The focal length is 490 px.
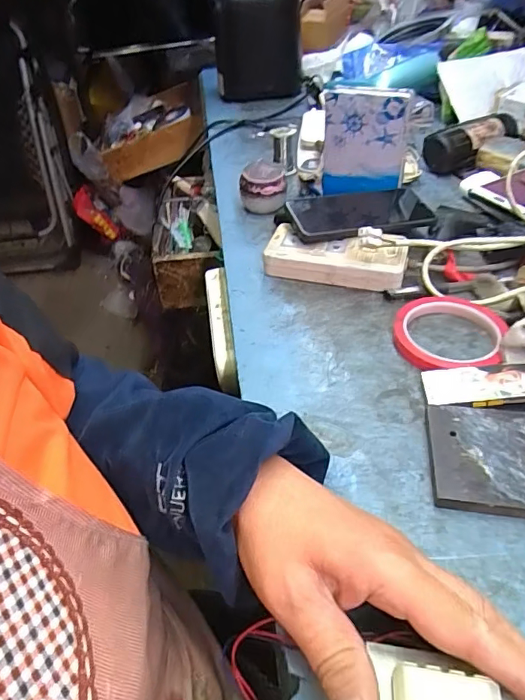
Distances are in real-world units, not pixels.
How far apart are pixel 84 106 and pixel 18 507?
220.8 cm

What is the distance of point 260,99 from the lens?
102.5cm

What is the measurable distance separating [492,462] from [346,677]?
0.187 m

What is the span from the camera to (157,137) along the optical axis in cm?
131.7

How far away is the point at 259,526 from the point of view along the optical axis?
257 millimetres

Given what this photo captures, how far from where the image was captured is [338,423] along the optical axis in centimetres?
39.9

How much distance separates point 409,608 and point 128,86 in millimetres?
2024

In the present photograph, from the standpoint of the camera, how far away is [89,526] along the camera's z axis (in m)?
0.231

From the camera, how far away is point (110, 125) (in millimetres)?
1481

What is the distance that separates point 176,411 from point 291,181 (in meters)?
0.500

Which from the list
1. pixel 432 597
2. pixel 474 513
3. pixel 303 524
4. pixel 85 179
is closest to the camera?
pixel 432 597

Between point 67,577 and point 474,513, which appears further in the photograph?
point 474,513

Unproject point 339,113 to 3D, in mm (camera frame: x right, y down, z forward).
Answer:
(92, -283, 571)

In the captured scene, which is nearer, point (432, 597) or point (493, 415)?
point (432, 597)

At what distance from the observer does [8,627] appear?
17.0cm

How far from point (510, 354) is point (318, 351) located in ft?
0.525

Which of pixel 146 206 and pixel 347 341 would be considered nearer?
pixel 347 341

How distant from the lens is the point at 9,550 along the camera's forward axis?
183 mm

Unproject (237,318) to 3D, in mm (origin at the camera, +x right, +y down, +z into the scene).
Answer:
(-26, -33, 505)

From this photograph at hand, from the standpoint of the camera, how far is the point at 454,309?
48.5 centimetres

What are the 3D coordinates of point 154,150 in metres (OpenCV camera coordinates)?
(-0.293, -0.541, 1.286)

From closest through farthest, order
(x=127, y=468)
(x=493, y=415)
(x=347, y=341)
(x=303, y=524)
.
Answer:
1. (x=303, y=524)
2. (x=127, y=468)
3. (x=493, y=415)
4. (x=347, y=341)

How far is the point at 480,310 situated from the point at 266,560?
0.340 m
